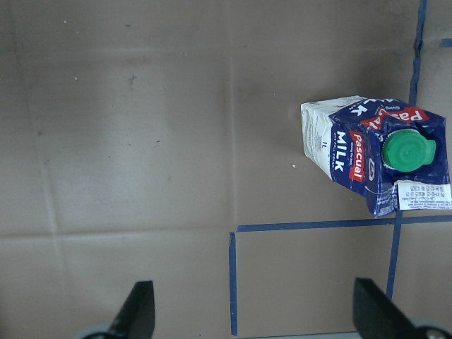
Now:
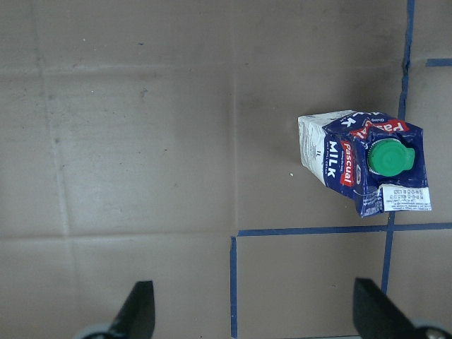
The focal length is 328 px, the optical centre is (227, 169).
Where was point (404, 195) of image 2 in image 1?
[422, 193]
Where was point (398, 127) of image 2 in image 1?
[416, 116]
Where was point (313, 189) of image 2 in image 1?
[317, 182]
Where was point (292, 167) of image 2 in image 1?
[294, 158]
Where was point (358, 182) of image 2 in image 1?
[371, 178]
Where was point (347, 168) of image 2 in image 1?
[357, 161]
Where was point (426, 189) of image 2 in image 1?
[448, 186]
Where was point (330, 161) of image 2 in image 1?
[338, 153]
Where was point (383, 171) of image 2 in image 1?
[400, 166]
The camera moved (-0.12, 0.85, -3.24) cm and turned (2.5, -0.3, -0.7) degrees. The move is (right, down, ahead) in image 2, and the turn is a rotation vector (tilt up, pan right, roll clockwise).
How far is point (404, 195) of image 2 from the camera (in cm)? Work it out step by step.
Same point in image 1: (422, 193)
Lens distortion: small
With the camera's turn undone = (422, 193) rotated by (-2.5, 0.3, 0.7) degrees = (425, 210)
Shift in x = 425 − 404 = 21 px
Pixels from centre = 425 − 227 = 198 px
Depth = (focal length × move right − pixels from centre × move ahead) / shift = (328 × (-0.12) − 198 × (-3.24)) / 21 = (-39.36 − (-641.52)) / 21 = 602.16 / 21 = 28.7 cm
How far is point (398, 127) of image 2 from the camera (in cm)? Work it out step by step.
Same point in image 1: (416, 116)
Lens distortion: small
With the camera's turn undone = (416, 116) rotated by (-2.5, 0.3, 0.7) degrees = (418, 133)
Shift in x = 418 − 398 = 20 px
Pixels from centre = 418 − 227 = 191 px
Depth = (focal length × move right − pixels from centre × move ahead) / shift = (328 × (-0.12) − 191 × (-3.24)) / 20 = (-39.36 − (-618.84)) / 20 = 579.48 / 20 = 29.0 cm
